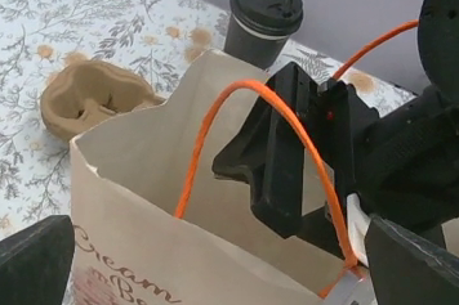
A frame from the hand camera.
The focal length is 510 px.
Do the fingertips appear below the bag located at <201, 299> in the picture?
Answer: no
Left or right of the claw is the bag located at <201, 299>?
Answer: left
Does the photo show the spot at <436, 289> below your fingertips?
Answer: yes
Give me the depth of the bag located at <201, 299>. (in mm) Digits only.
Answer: 278
